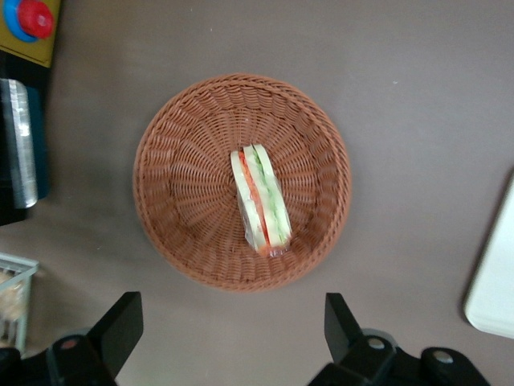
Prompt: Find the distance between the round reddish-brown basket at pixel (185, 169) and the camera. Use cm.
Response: Approximately 45.9 cm.

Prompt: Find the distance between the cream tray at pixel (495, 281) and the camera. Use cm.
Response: Approximately 46.0 cm.

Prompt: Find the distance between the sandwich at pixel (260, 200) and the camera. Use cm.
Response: Approximately 37.8 cm.

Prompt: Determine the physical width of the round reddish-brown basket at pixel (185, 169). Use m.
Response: Approximately 0.292 m.

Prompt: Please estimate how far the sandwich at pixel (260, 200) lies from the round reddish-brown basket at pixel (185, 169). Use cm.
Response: Approximately 14.5 cm.

